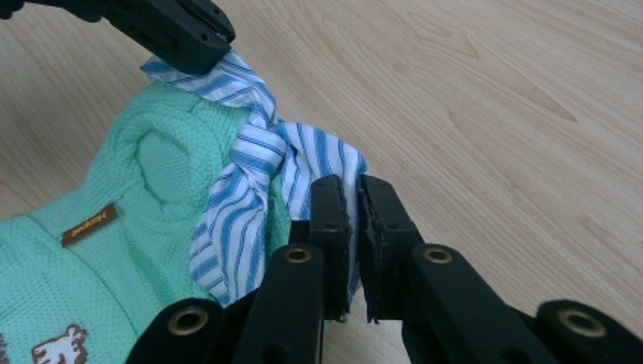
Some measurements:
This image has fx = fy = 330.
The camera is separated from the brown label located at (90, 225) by 18 centimeters.
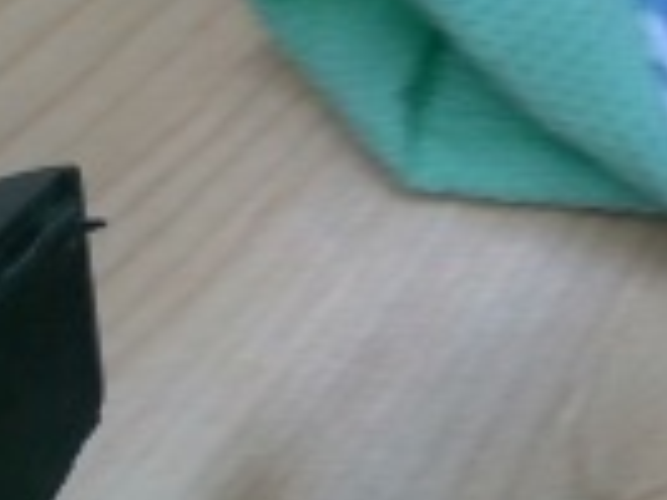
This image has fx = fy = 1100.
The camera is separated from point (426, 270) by 15 centimeters.
